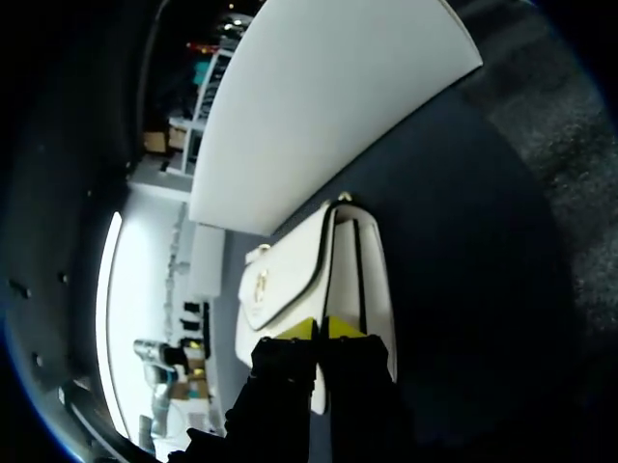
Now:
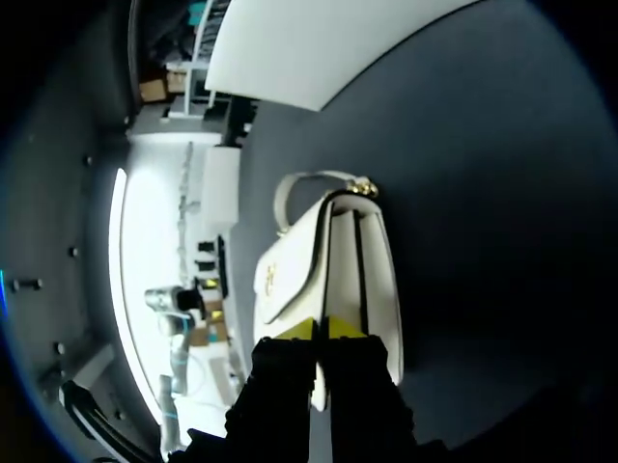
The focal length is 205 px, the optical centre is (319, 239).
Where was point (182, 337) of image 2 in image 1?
[165, 386]
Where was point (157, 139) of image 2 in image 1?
[154, 191]
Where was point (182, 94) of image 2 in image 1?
[180, 151]
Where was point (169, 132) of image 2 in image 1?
[165, 187]
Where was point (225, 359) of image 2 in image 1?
[205, 415]
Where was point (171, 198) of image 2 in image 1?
[162, 253]
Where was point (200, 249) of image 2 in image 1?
[186, 308]
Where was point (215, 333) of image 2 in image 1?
[196, 390]
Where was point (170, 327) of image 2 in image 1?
[155, 376]
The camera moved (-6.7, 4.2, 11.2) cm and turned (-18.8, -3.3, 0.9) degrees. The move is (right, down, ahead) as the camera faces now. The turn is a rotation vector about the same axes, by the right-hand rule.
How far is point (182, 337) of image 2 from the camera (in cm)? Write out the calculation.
In image 1: (165, 386)
Lens distortion: too large to triangulate
Estimated depth ≈ 64.4 cm
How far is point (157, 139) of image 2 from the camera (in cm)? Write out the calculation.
In image 1: (154, 191)
Lens distortion: too large to triangulate
Estimated depth ≈ 239.3 cm
